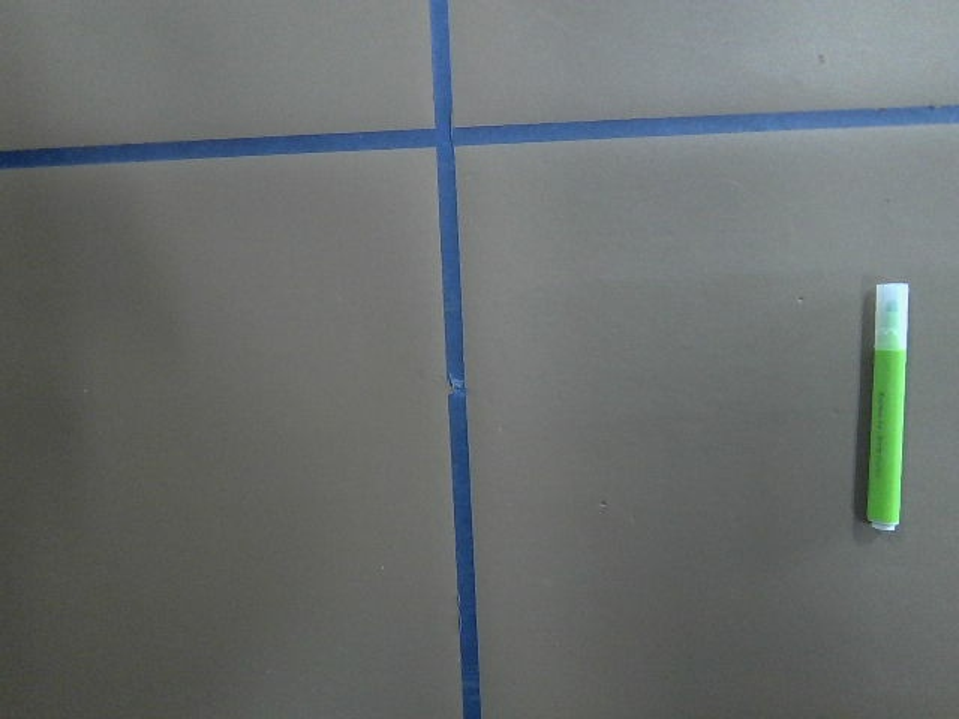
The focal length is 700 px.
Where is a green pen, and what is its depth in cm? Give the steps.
Location: (890, 295)
Edges: (882, 530), (893, 284)
Size in pixels = sqrt((893 - 882)**2 + (530 - 284)**2) = 246 px
Actual size ~ 13.6 cm
Depth = focal length * actual size / size in pixels = 700 * 13.6 / 246 = 38.7 cm
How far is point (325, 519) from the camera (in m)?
0.385
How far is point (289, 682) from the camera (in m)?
0.388
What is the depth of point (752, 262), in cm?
38.1
